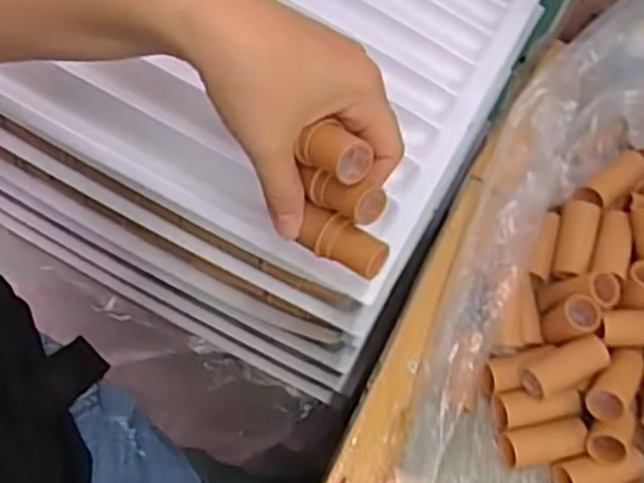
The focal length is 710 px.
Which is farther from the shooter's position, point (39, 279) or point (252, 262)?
point (39, 279)

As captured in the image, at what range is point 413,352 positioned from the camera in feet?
1.308

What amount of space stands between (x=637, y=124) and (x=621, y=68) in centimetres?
3.7

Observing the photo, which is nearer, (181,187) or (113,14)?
(113,14)

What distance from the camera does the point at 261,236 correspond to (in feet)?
1.299

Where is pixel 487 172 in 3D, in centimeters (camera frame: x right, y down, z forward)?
(10.2, -4.3, 44.0)

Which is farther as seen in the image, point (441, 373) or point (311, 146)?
point (441, 373)

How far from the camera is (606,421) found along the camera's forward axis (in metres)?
0.385

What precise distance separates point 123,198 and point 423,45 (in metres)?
0.219

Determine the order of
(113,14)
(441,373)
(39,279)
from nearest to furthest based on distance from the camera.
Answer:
(113,14) < (441,373) < (39,279)

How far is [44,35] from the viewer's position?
31.9cm

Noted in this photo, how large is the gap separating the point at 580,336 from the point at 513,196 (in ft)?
0.288

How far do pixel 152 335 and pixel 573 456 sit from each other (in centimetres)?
38.8

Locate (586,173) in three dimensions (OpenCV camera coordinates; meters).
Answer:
(0.169, -0.043, 0.457)

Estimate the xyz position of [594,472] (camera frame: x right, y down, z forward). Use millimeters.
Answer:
(148, 125, 389)

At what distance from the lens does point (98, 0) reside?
0.301m

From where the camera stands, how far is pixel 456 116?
0.444 m

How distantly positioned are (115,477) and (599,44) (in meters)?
0.377

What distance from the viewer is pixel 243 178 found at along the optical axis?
405 mm

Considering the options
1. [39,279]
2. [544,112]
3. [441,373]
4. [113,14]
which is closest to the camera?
[113,14]

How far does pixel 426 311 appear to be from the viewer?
0.409 metres

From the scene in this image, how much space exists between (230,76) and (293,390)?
36.4 centimetres

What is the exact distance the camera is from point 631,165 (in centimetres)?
44.8
